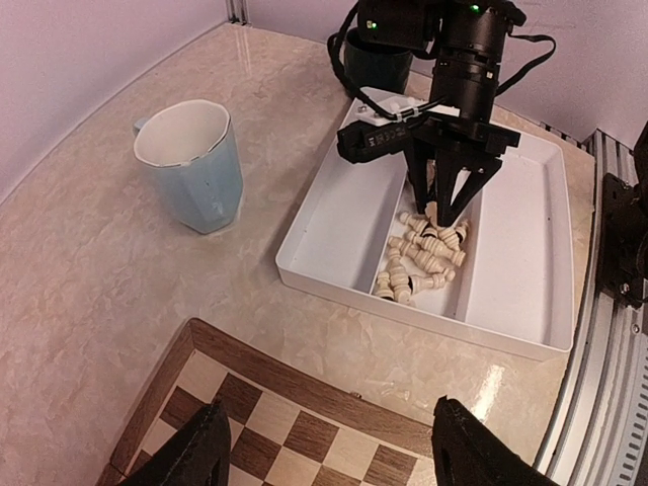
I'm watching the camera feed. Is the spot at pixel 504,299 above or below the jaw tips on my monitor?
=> In the shot, the spot at pixel 504,299 is above the jaw tips.
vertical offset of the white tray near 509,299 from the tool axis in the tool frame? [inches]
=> It's 3.7 inches down.
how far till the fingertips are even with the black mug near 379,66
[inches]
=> Close to 15.0 inches.
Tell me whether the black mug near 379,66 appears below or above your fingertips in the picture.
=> In the picture, the black mug near 379,66 is above the fingertips.
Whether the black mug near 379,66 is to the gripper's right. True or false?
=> True
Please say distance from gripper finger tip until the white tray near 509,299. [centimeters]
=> About 27.2 centimeters.
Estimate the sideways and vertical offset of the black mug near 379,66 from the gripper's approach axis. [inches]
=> Move 2.6 inches right and 4.2 inches up.
